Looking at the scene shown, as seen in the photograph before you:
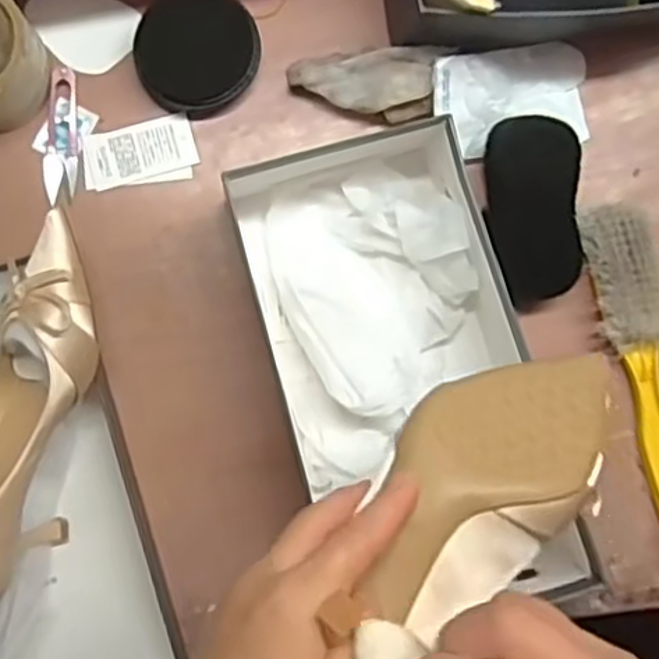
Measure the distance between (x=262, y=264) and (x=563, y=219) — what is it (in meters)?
0.21

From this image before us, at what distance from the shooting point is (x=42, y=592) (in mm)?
582

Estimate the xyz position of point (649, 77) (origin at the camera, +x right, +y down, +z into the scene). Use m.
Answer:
(0.245, -0.197, 0.635)

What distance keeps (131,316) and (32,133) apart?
6.24 inches

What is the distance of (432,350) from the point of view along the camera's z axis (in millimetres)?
603

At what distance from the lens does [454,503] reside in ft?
1.27

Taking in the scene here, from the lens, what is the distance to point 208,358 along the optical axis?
598 millimetres

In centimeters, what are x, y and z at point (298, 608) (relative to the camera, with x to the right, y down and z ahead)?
(-1.4, 10.3, 34.0)

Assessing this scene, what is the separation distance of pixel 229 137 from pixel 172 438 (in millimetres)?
223

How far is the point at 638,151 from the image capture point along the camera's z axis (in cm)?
63.4

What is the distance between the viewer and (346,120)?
612 millimetres

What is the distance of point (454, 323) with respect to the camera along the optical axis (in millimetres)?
595

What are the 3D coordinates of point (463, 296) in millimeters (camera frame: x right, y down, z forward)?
(90, -27, 582)

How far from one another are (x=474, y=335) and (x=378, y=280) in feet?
0.27

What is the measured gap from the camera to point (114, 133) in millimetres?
591

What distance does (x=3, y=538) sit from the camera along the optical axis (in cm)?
51.5

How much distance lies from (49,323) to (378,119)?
0.28m

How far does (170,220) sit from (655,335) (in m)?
0.35
